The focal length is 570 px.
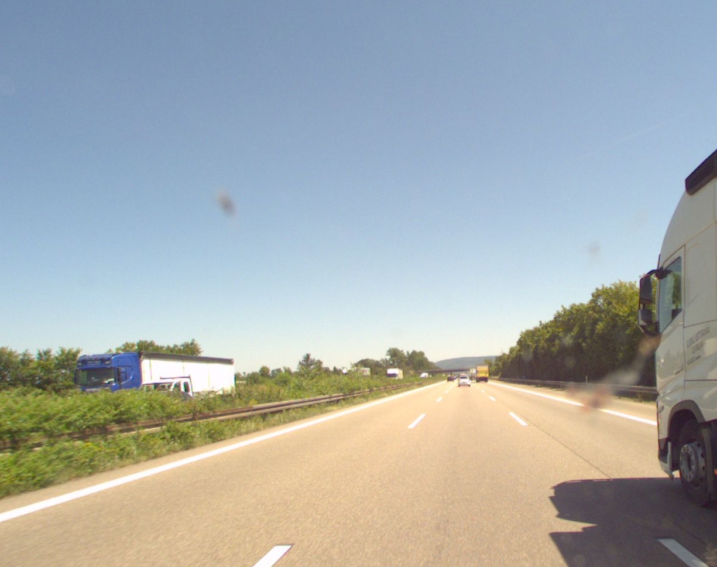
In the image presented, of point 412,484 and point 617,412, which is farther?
point 617,412

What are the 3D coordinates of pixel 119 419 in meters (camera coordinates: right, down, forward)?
(-4.55, 2.69, 11.81)

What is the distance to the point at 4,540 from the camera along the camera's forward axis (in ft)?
19.4

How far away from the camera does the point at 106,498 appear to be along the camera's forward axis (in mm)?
7761

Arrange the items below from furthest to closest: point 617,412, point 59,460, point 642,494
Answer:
point 617,412 > point 59,460 > point 642,494

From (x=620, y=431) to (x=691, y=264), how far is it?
8601 millimetres

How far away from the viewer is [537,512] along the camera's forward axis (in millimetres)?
5690

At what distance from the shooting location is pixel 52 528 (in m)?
6.33

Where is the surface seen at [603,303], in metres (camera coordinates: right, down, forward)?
(22.41, 1.61, 49.05)

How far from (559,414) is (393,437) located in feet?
28.2

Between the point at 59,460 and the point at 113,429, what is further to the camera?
the point at 113,429

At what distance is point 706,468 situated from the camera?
5.20 m

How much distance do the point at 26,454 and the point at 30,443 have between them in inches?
10.5

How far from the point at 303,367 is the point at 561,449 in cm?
2056

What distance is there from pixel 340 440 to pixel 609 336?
3608cm

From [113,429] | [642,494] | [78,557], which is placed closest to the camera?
[78,557]

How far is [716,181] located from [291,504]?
5.85 m

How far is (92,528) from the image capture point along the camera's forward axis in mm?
6115

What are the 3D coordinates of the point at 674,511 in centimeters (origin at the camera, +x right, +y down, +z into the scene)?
(338, 238, 534)

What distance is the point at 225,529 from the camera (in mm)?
5817

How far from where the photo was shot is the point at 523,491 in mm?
6854

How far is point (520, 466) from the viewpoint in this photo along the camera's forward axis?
874cm

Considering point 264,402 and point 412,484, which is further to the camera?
point 264,402
